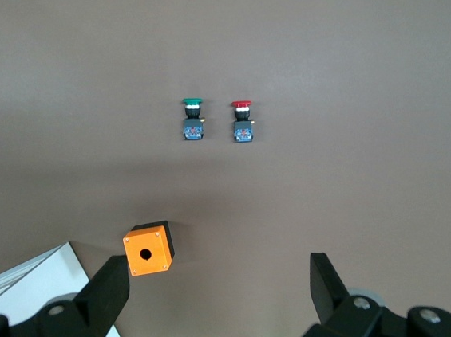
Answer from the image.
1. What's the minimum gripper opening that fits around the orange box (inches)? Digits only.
3.4
